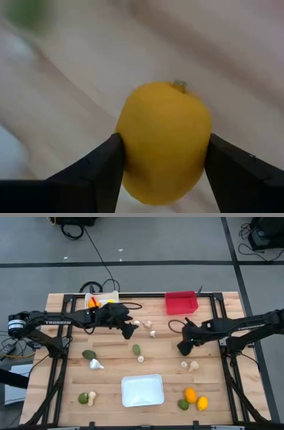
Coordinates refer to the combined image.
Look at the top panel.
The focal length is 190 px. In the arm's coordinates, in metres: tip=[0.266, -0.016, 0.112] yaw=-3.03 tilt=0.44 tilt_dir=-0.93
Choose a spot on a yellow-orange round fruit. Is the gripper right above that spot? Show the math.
Yellow-orange round fruit: pixel (163, 142)
Where the gripper would land: (165, 140)
Gap right in the image ≈ 0.001 m
Gap up in the image ≈ 0.003 m
Image right, in the arm's axes = (cos(yaw), sin(yaw)) = (cos(-3.03), sin(-3.03)) = (-0.994, -0.111)
Image up, in the arm's axes = (-sin(yaw), cos(yaw)) = (0.111, -0.994)
Move = gap right * image right + gap up * image up = 0.001 * (-0.994, -0.111) + 0.003 * (0.111, -0.994) = (-0.001, -0.003) m
Target = tip + move = (0.266, -0.016) + (-0.001, -0.003) = (0.265, -0.019) m
Length of the move = sqrt((-0.001)^2 + (-0.003)^2) = 0.003 m
Lined up (within 0.02 m)? 0.003 < 0.02, so yes
